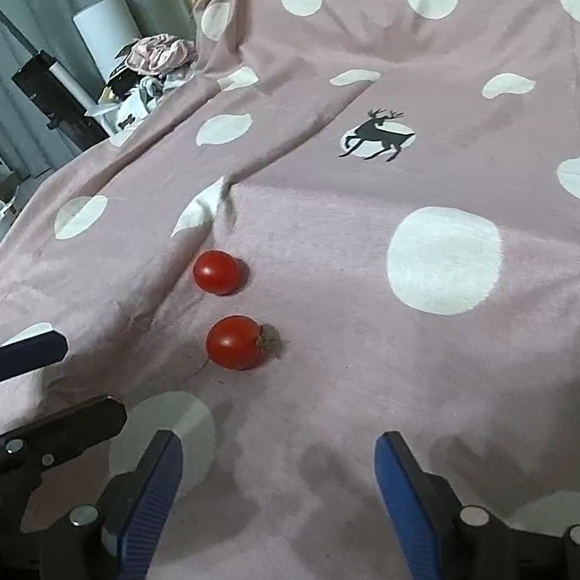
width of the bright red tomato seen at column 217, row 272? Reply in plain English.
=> Around 0.032 m across.
